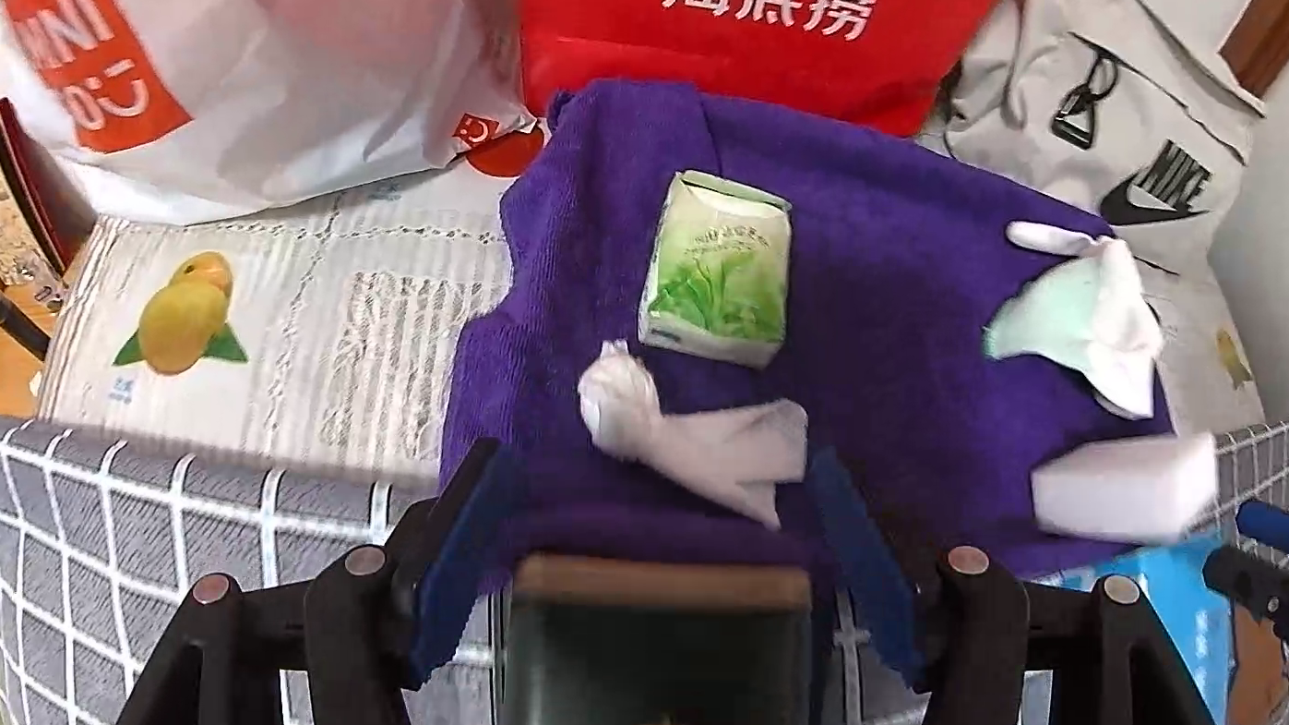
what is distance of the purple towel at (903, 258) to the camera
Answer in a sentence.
From where the picture was taken, the purple towel at (903, 258) is about 27.4cm away.

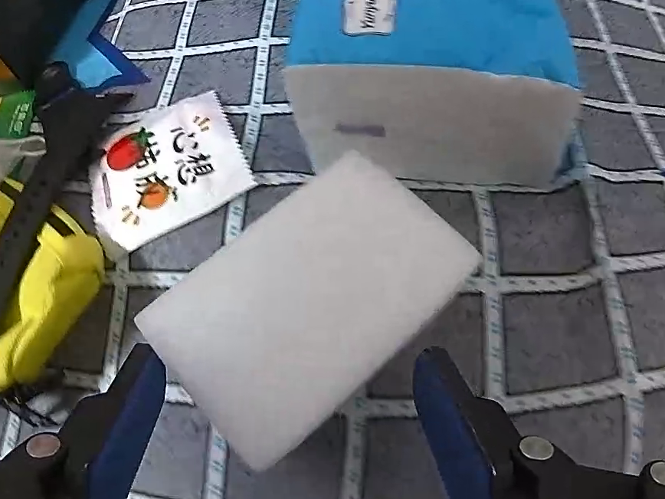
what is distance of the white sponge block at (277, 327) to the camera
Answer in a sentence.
From where the picture was taken, the white sponge block at (277, 327) is about 11.4cm away.

